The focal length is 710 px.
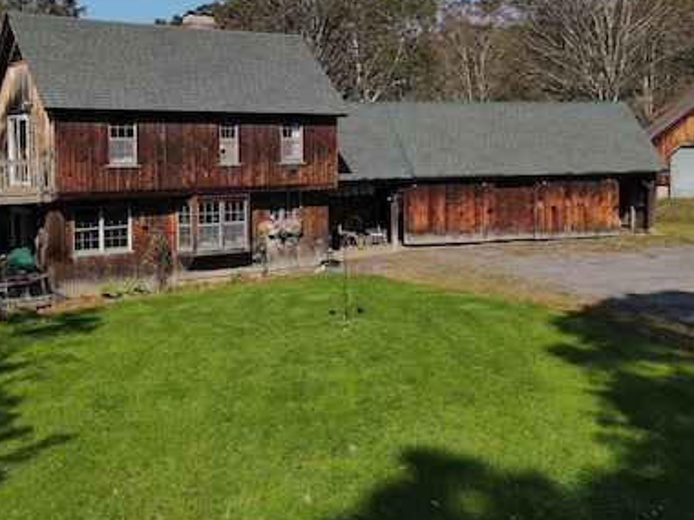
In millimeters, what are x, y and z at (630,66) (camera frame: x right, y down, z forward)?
(19468, -13392, 49210)

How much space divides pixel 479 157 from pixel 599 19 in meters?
19.6

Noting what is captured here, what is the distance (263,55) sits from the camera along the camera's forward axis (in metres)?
26.4

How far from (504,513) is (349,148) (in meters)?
22.4

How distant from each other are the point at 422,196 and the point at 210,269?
10258 mm

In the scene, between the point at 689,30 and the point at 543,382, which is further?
the point at 689,30

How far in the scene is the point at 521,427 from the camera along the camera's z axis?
10.7 metres

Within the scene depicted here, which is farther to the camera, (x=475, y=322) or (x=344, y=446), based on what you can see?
(x=475, y=322)

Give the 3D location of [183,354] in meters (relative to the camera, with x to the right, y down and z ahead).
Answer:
(-3.33, 1.91, 14.35)

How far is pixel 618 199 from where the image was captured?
33622 millimetres

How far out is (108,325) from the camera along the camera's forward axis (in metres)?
17.3

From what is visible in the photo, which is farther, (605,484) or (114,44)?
(114,44)

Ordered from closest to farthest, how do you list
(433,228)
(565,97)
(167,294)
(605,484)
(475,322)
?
(605,484)
(475,322)
(167,294)
(433,228)
(565,97)

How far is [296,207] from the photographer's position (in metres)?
26.0

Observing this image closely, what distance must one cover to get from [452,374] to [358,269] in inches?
496

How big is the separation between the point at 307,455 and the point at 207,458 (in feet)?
4.54

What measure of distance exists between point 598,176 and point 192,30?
61.8 feet

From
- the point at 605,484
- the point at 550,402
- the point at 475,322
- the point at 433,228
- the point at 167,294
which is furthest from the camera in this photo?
the point at 433,228

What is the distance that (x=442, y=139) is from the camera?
103 feet

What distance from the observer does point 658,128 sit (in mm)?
40257

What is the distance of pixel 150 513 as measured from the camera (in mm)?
8571

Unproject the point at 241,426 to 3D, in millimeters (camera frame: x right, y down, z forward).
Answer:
(-1606, 2499, 10844)

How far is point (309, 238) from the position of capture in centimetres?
2646
